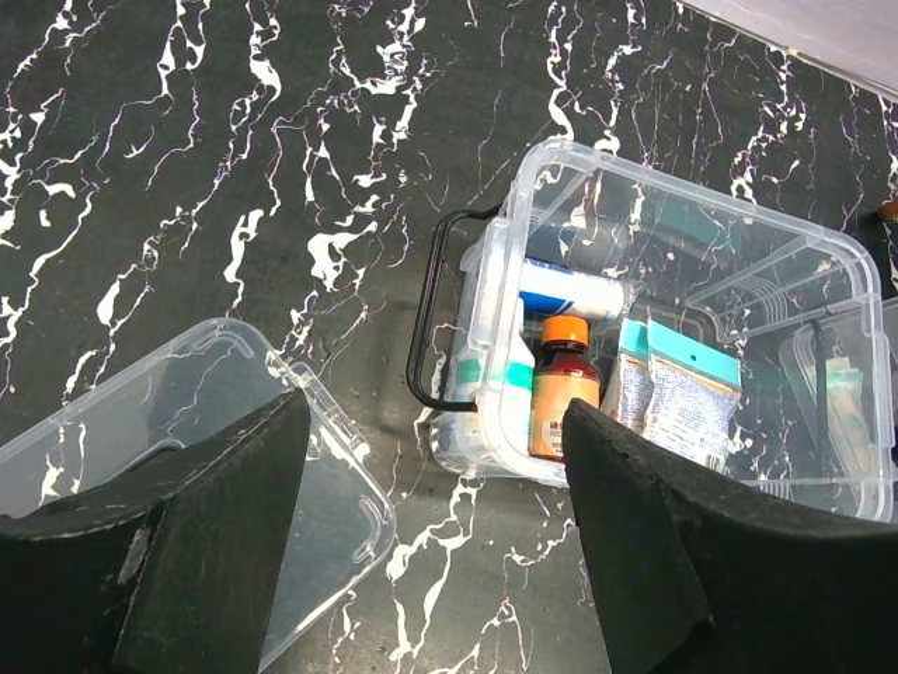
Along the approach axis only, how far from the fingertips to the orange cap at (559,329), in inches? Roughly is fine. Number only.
6
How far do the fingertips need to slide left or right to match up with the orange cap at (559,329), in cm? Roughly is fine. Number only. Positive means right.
+8
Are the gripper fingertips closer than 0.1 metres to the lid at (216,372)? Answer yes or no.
no
